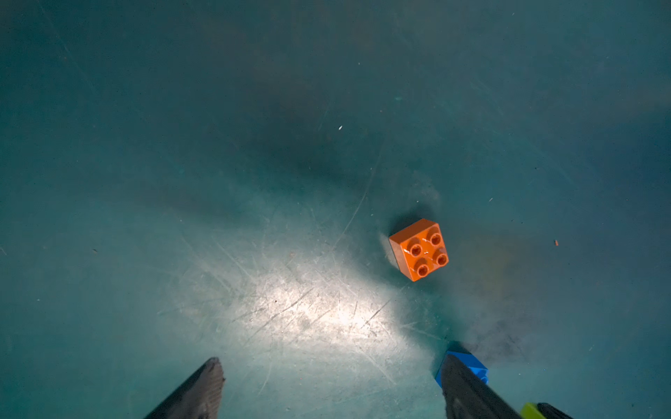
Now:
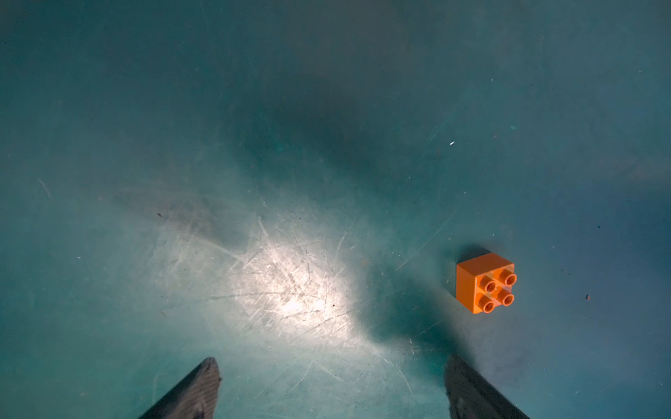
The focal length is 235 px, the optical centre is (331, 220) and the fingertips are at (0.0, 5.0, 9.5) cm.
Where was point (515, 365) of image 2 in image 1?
[499, 329]
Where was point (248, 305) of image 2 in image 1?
[194, 315]
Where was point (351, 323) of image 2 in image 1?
[299, 315]
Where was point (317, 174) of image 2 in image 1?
[221, 186]
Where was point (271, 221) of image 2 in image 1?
[192, 235]
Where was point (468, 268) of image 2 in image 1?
[397, 238]
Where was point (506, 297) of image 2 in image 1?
[438, 257]
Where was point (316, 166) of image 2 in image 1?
[218, 178]
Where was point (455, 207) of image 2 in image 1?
[366, 184]
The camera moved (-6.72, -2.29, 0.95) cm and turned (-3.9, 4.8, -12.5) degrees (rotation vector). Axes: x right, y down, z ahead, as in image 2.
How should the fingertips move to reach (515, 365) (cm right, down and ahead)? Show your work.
In image 1: (499, 329)
Lens distortion: small
With the camera's turn undone = (499, 329) rotated by (3.9, -4.8, 12.5) degrees = (443, 334)
Disparity in x = 443 − 515 = -72 px
Pixels from centre = 443 − 331 = 112 px
Depth = (focal length × move right − pixels from centre × move ahead) ÷ disparity = (235 × (-6.72) − 112 × 0.95) ÷ (-72) = (-1579.2 − 106.4) ÷ (-72) = -1685.6 ÷ (-72) = 23.4 cm
Right of the camera ≈ 18.4 cm
Down from the camera ≈ 13.4 cm
Offset = (right, down, depth) − fingertips = (18.4, 13.4, 23.4) − (0.0, 5.0, 9.5) = (18.4, 8.4, 13.9) cm
Between the fingers? no
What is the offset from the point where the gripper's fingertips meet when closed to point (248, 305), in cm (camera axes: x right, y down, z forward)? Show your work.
In image 1: (194, 315)
Lens distortion: small
With the camera's turn undone = (194, 315) rotated by (3.9, -4.8, 12.5) degrees = (153, 267)
Disparity in x = 153 − 248 = -95 px
Pixels from centre = 153 − 331 = -178 px
Depth = (focal length × move right − pixels from centre × move ahead) ÷ disparity = (235 × (-6.72) − (-178) × 0.95) ÷ (-95) = (-1579.2 − (-169.1)) ÷ (-95) = -1410.1 ÷ (-95) = 14.8 cm
Right of the camera ≈ -5.2 cm
Down from the camera ≈ 5.0 cm
Offset = (right, down, depth) − fingertips = (-5.2, 5.0, 14.8) − (0.0, 5.0, 9.5) = (-5.2, 0.0, 5.3) cm
Between the fingers? no
